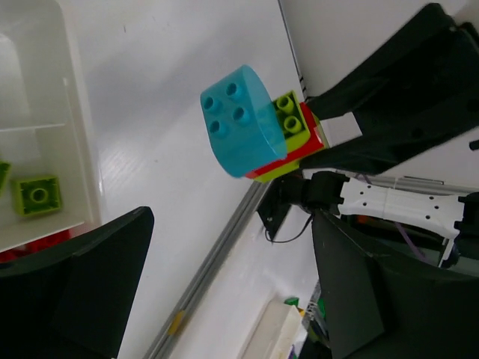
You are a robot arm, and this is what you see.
Operator: If the gripper picked up the lime green brick at [35, 194], would it bring it closer to the camera or farther from the camera to place it at the cyan lego at [245, 132]?
Robot: closer
Operator: If I nudge the gripper to the left, will it move toward the lime green brick at [35, 194]? (yes/no)
Robot: Yes
Operator: The cyan lego at [245, 132] is the destination. Which way should the lime green brick at [35, 194] be pushed: left or right?
Robot: right
